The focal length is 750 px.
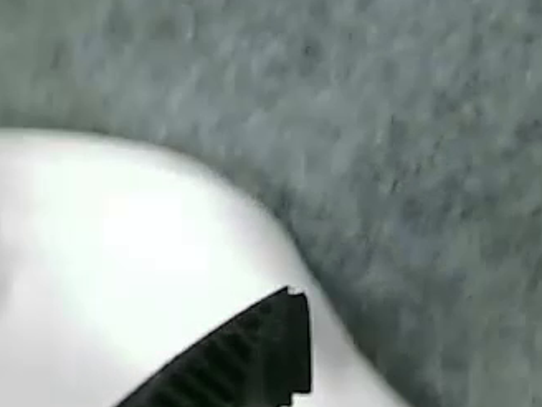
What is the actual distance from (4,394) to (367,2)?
0.322 ft

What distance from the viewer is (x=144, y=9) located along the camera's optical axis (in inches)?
5.37

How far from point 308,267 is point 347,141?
0.03m

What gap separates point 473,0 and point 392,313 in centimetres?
6.0

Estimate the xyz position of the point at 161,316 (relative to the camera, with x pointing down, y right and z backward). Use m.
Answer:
(0.021, -0.020, -0.143)

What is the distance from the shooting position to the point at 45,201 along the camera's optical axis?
0.14 meters

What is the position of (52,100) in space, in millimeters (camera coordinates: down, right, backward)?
(-19, -39, -143)

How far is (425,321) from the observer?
0.473 feet

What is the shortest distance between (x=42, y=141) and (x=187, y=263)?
3.5cm

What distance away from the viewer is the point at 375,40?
5.16 inches

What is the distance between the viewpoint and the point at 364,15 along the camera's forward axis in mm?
130

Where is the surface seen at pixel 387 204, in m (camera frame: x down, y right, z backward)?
(0.000, 0.022, -0.138)

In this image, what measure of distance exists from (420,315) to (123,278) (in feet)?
0.19

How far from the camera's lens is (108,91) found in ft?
0.46

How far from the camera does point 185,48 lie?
13.7 centimetres

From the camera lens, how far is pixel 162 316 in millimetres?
143

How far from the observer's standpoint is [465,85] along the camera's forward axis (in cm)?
13.1

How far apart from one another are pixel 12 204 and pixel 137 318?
0.100 ft
